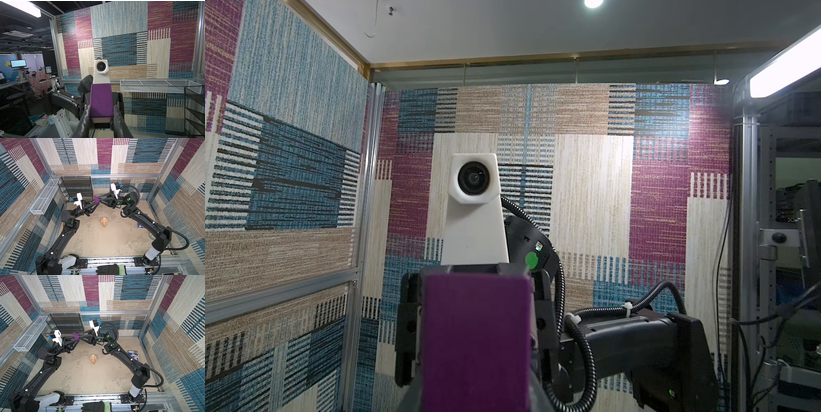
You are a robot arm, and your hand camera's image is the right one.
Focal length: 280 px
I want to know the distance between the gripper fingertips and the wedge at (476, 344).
2.5 cm

